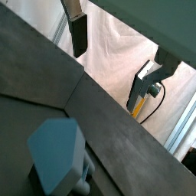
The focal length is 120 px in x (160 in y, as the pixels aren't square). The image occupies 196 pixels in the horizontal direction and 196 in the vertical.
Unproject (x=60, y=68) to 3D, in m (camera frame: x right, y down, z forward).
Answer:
(-0.153, -0.098, 0.516)

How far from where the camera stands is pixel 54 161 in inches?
5.24

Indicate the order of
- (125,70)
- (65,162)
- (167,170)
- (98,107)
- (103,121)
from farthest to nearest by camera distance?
(125,70) → (98,107) → (103,121) → (167,170) → (65,162)

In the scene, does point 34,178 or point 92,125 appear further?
point 92,125

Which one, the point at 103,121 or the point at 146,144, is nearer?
the point at 146,144

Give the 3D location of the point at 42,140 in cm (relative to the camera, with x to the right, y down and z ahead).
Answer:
(-6.7, 3.9, 14.9)

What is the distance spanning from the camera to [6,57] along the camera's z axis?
34.6 centimetres

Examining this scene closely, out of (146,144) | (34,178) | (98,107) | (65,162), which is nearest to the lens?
(65,162)

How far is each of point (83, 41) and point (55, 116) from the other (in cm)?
33.9

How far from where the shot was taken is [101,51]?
77.2cm

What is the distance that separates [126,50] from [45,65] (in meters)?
0.45

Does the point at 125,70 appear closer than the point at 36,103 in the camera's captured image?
No

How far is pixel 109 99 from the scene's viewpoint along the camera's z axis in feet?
1.80

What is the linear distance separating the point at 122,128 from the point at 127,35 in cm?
44.0

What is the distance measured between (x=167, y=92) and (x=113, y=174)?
14.52 inches

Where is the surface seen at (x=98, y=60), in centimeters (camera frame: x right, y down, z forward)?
(1.7, -18.7, 77.2)

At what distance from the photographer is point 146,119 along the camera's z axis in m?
0.56

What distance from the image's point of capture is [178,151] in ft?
1.49

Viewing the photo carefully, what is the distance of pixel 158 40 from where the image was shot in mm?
64

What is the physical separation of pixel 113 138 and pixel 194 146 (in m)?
0.29

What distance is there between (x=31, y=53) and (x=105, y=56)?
1.484 ft

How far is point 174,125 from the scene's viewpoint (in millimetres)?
484

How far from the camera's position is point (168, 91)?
20.85 inches
